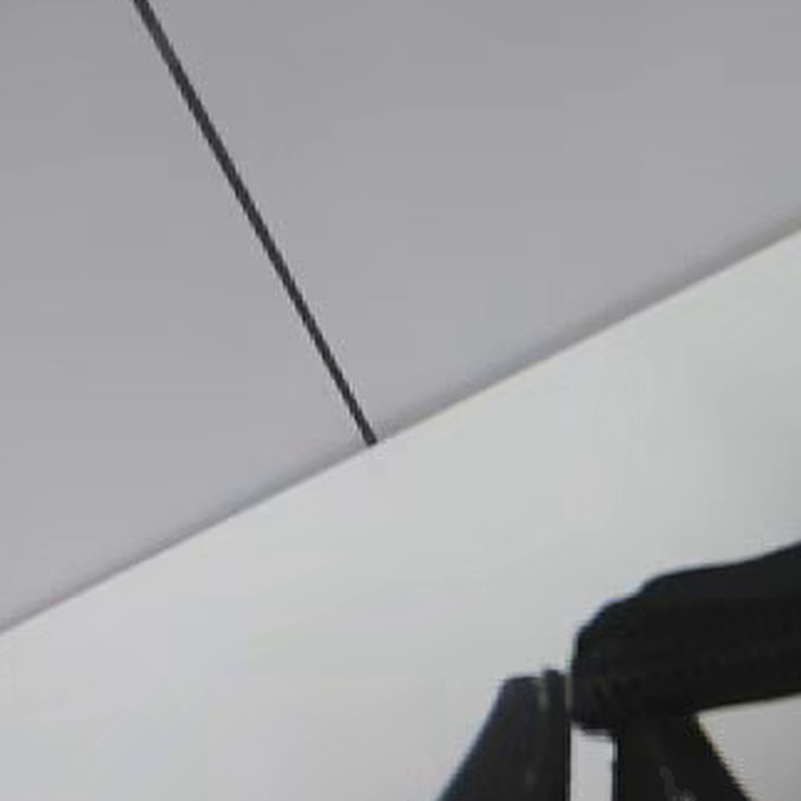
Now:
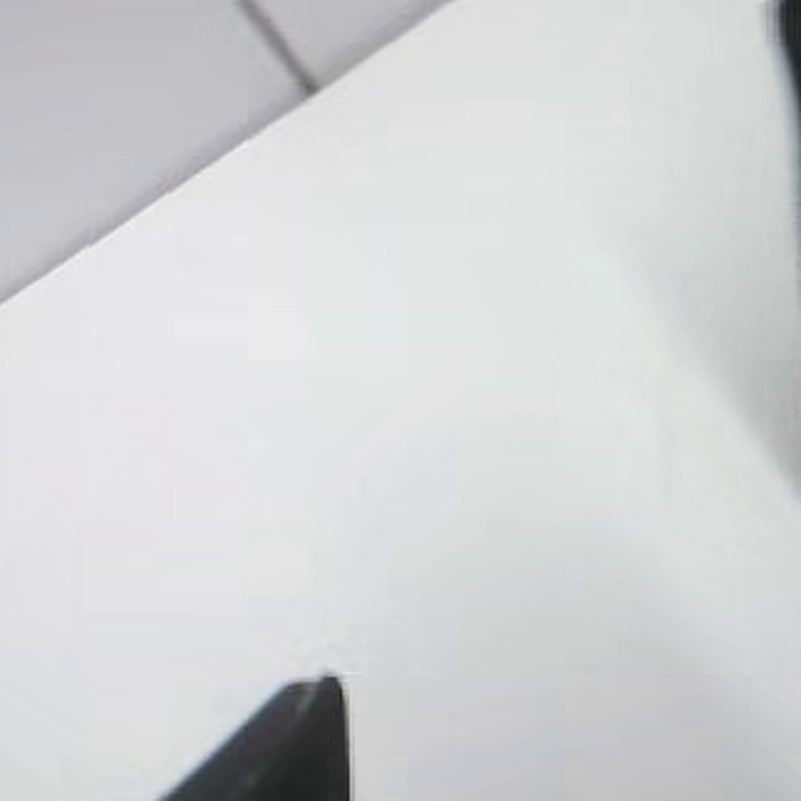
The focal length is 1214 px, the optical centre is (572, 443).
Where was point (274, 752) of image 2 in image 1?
on the gripper
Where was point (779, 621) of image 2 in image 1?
out of view
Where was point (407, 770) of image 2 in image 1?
out of view
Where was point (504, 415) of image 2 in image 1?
hidden
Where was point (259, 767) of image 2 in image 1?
on the gripper
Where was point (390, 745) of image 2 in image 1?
out of view
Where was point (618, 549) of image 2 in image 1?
out of view
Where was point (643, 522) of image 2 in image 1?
out of view
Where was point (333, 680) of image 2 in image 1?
on the gripper
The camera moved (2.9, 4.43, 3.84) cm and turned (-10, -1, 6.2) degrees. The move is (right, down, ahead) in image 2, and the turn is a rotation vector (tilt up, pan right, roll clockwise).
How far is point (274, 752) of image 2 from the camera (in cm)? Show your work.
Same point in image 1: it moves with the camera, so can't triangulate
Depth by eye ≈ 10.0 cm
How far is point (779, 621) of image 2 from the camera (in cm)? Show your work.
Same point in image 1: out of view, so can't triangulate
Depth by eye ≈ 30.0 cm
